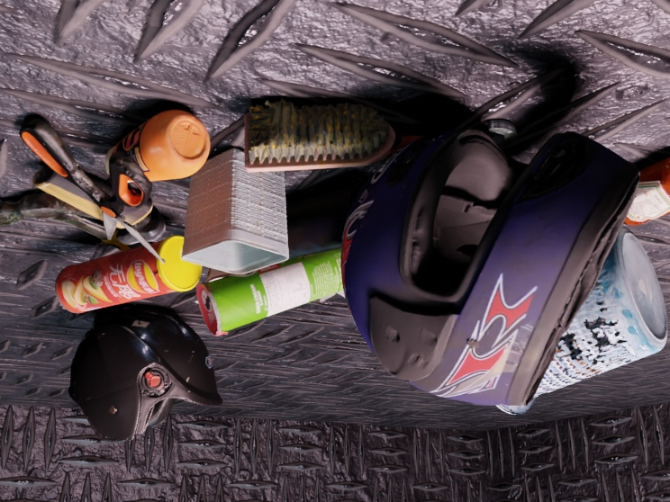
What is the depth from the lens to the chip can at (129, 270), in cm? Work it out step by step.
Opposite edges: (61, 305), (199, 266)
True size parallel to the image plane ≈ 19.0 cm
Size in the image = √((199 − 61)² + (305 − 266)²) = 143 px
Focal length ≈ 830 px
Distance = focal length × true size ÷ size in the image = 830 × 19.0 ÷ 143 = 110.3 cm
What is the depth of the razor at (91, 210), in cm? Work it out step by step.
Opposite edges: (33, 182), (166, 232)
True size parallel to the image plane ≈ 16.5 cm
Size in the image = √((166 − 33)² + (232 − 182)²) = 142 px
Distance = focal length × true size ÷ size in the image = 830 × 16.5 ÷ 142 = 96.4 cm
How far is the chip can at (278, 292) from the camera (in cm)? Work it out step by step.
Opposite edges: (201, 312), (341, 271)
True size parallel to the image plane ≈ 19.4 cm
Size in the image = √((341 − 201)² + (312 − 271)²) = 146 px
Distance = focal length × true size ÷ size in the image = 830 × 19.4 ÷ 146 = 110.3 cm
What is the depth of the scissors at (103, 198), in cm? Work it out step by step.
Opposite edges: (25, 116), (162, 260)
True size parallel to the image plane ≈ 20.7 cm
Size in the image = √((162 − 25)² + (260 − 116)²) = 199 px
Distance = focal length × true size ÷ size in the image = 830 × 20.7 ÷ 199 = 86.3 cm
